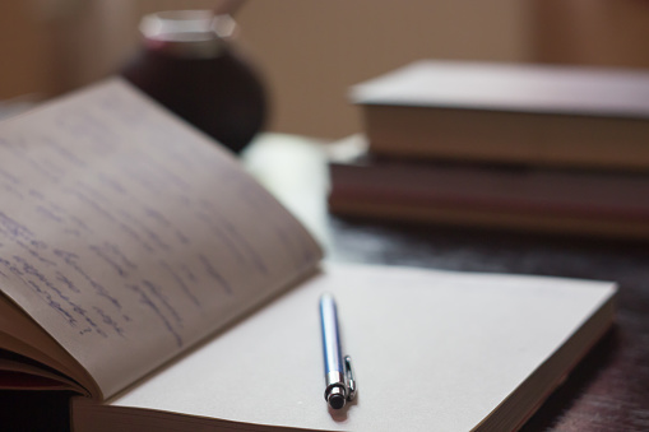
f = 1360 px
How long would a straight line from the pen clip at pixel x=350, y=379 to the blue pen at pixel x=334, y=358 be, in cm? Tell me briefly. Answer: Approximately 2.8 centimeters.
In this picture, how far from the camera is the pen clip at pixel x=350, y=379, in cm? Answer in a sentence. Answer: It's roughly 81.3 centimeters from the lens.
